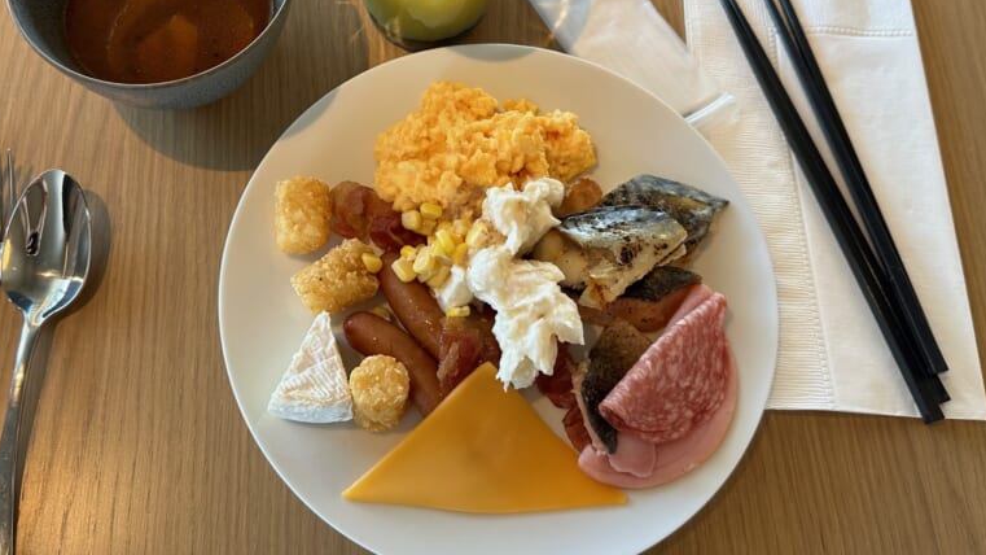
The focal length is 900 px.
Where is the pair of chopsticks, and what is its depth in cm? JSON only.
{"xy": [851, 234], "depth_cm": 39.6}
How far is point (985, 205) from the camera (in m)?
0.41
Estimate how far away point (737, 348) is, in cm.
36.1
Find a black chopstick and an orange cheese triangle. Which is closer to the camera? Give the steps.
Black chopstick: pixel (842, 153), depth ≈ 40.9 cm
Orange cheese triangle: pixel (482, 459), depth ≈ 34.2 cm
Compare the depths: 34.2 < 40.9
Answer: orange cheese triangle
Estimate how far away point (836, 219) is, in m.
0.40
